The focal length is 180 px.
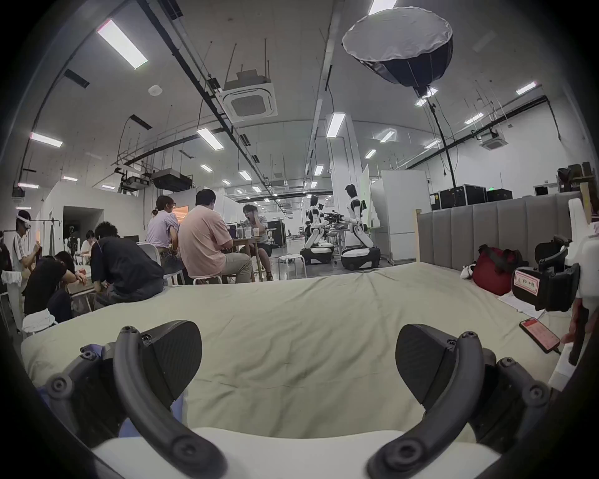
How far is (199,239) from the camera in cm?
132.4

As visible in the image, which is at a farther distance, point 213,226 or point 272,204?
point 272,204

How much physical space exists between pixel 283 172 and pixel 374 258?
21.876ft

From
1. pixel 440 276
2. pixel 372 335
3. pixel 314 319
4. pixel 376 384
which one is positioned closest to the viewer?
pixel 376 384

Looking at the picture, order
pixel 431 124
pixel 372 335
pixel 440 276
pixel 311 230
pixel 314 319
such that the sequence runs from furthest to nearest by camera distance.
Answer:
1. pixel 431 124
2. pixel 311 230
3. pixel 440 276
4. pixel 314 319
5. pixel 372 335

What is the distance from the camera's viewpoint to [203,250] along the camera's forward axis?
134.5 centimetres

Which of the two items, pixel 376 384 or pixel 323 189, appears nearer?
pixel 376 384

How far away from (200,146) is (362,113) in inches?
248.73

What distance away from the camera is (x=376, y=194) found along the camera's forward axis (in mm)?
3536

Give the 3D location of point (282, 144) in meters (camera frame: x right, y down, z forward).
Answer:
(-0.739, -4.073, 6.819)

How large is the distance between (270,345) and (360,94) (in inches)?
259.87

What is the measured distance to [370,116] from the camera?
5.44m

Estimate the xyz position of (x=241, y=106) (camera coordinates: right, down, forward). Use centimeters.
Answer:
(-111.5, -252.7, 262.9)

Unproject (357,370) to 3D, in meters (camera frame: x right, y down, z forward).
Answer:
(0.117, 0.264, 0.286)

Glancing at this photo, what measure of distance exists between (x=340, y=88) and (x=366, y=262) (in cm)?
513.9

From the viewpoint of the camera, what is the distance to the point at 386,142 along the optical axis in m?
6.27

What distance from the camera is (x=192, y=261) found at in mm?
1342

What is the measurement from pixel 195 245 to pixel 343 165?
5828mm

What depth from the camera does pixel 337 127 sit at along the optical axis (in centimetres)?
395.4

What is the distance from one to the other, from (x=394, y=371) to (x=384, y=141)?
8137 millimetres

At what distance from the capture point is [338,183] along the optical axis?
19.462 feet

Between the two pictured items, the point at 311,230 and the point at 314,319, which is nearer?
the point at 314,319

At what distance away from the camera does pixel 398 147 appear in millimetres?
6406
